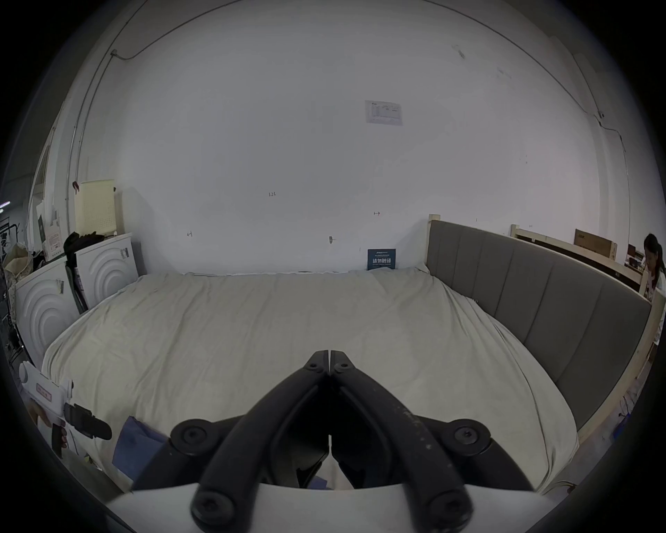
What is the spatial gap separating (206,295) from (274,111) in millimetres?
1081

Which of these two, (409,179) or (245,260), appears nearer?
(409,179)

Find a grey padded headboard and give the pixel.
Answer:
(540, 306)

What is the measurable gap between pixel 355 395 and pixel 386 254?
1157mm

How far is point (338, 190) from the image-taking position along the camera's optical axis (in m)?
1.059

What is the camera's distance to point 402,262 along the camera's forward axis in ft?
3.900

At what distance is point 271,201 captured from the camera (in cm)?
106.7

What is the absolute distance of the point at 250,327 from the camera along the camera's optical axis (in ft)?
1.912

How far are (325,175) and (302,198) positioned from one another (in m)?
0.185

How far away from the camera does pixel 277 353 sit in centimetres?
47.8

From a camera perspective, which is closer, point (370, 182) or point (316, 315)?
point (316, 315)

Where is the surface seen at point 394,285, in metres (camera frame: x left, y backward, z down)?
(-0.285, -0.879, 0.083)

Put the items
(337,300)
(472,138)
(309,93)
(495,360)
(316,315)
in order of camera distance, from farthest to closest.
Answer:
(472,138) → (309,93) → (337,300) → (316,315) → (495,360)

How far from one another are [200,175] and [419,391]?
1.493 m

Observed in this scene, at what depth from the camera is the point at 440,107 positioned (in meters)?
0.877

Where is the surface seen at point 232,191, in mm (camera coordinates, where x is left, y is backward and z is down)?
(605, -1037, -456)

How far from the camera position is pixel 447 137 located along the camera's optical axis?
0.945 metres

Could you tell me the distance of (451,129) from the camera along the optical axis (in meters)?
0.923
